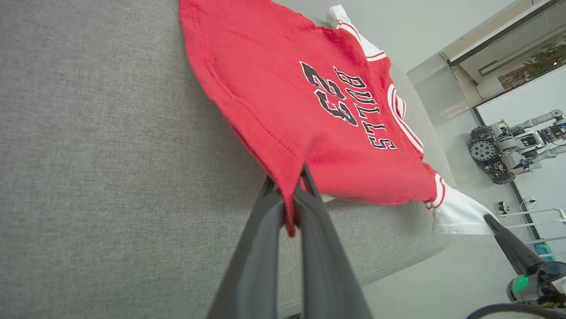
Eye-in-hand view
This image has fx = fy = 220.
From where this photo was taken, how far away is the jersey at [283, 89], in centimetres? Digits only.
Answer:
23.4
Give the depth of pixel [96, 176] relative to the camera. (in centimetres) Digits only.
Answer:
13.6
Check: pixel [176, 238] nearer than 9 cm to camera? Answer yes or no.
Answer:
No.
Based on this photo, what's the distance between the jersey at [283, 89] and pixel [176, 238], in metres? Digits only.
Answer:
0.172
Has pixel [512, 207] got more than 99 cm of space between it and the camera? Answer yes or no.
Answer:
Yes.
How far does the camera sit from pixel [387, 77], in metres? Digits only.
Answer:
0.429
